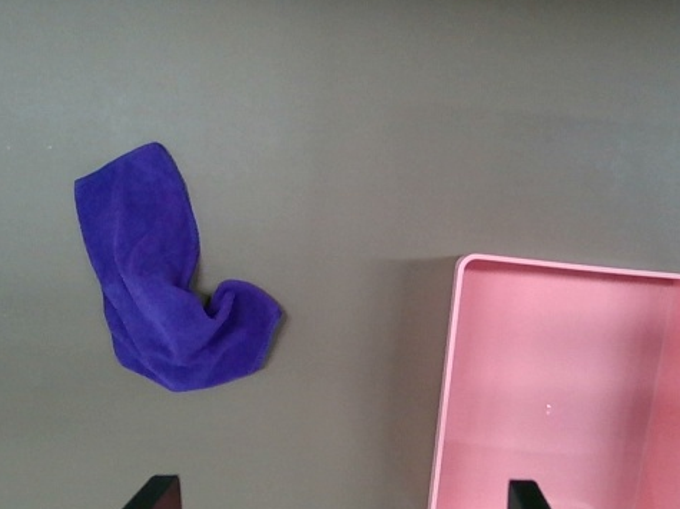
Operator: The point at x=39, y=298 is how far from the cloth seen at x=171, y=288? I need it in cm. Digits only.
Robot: 15.6
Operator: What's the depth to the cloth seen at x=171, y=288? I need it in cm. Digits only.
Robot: 54.5
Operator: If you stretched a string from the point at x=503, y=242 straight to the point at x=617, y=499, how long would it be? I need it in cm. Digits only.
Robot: 30.5
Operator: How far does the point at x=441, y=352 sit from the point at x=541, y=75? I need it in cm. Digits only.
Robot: 28.8
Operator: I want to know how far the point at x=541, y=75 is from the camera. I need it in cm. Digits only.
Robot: 52.4
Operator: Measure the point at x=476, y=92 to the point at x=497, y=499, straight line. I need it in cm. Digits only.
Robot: 42.1
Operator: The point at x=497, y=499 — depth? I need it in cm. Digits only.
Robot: 56.4
